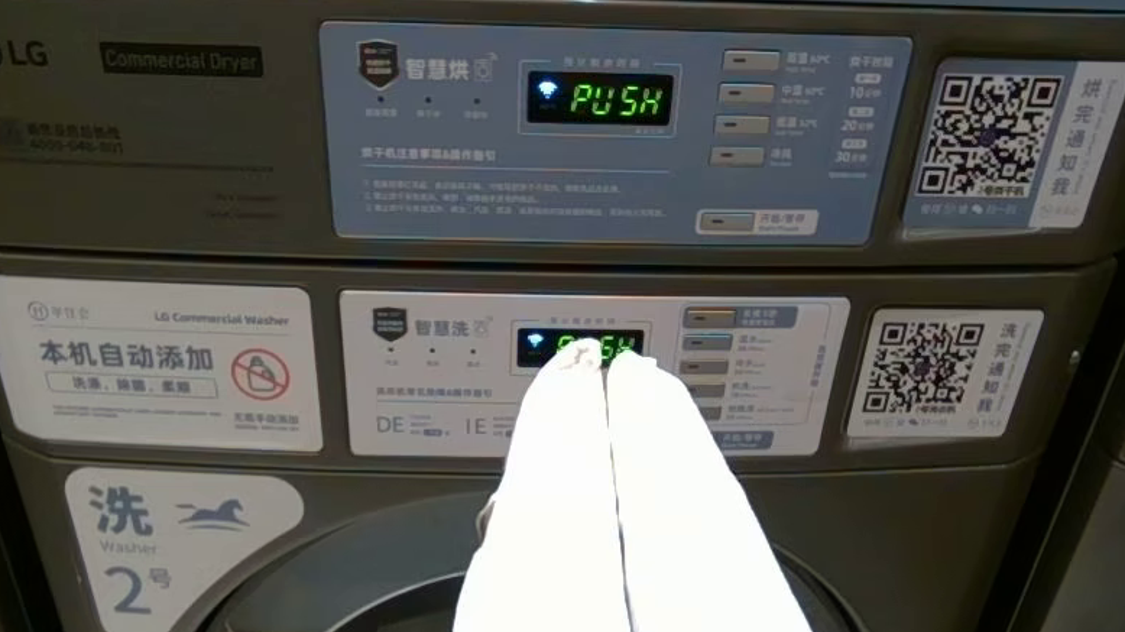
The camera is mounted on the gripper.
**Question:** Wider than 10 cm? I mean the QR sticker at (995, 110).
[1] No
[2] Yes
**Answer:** [1] No

